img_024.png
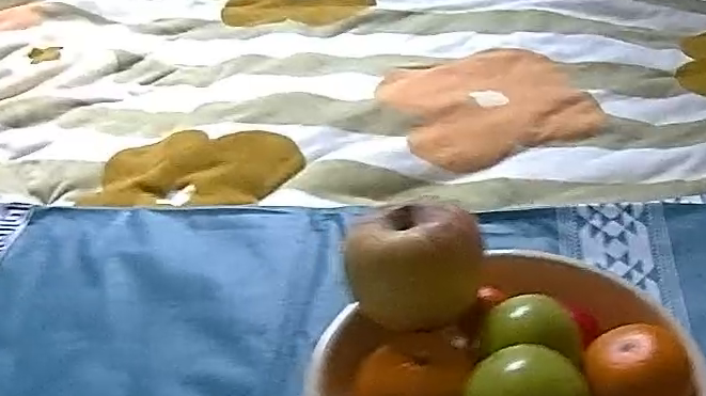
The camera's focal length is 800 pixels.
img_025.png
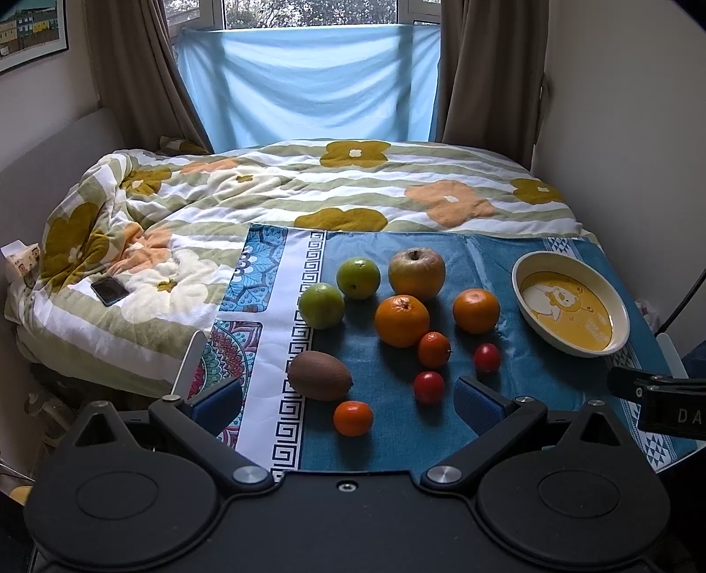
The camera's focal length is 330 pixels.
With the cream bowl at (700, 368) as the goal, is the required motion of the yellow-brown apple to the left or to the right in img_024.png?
Right.

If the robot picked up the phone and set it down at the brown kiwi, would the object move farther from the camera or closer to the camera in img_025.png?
Closer.

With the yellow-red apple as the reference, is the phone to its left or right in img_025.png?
Left.

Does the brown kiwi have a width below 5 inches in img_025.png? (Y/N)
Y.

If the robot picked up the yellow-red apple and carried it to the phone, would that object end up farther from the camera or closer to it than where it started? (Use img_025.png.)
Farther.

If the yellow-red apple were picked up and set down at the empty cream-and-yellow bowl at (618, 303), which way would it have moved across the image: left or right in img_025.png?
Right.

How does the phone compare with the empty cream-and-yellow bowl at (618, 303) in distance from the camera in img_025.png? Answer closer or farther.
Farther.

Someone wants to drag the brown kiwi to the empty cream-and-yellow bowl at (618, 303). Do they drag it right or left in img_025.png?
Right.

